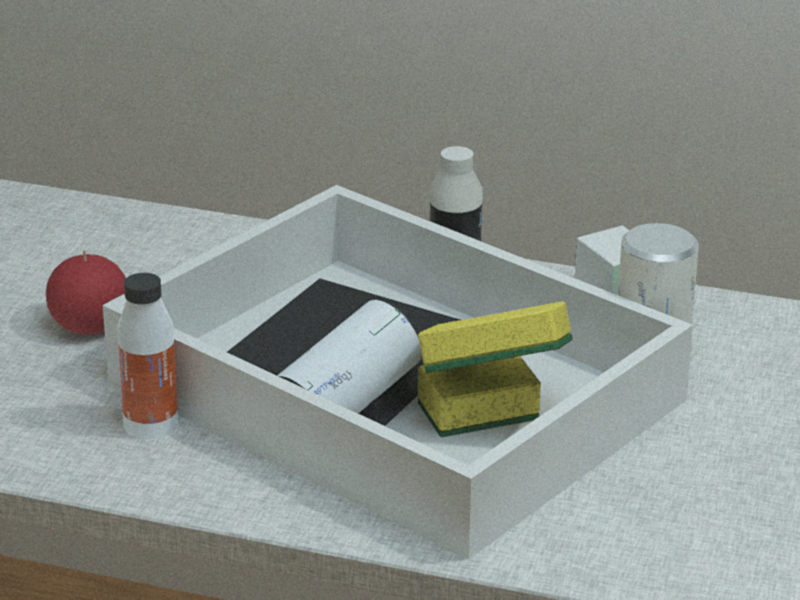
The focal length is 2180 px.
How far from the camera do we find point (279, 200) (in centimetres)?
253.6

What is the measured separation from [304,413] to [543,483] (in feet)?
0.648

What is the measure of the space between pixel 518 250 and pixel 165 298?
66.8 cm

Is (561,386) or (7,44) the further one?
(7,44)

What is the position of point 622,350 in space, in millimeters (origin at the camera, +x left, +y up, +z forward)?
(-192, -44, 1882)

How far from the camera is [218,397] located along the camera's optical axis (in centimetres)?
180.1

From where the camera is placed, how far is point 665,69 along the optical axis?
2312 millimetres

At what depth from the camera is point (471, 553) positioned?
5.486ft

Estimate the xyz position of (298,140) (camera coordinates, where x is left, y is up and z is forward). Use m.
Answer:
(0.116, 0.182, 2.489)

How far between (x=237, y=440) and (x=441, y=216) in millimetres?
339

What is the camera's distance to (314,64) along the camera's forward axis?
7.992ft

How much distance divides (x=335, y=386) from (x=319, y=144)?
76.2 cm

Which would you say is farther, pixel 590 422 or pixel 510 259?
pixel 510 259

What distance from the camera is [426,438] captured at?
1.812 meters

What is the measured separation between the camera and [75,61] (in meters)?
2.529

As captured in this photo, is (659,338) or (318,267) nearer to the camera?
(659,338)

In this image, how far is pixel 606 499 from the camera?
1743mm
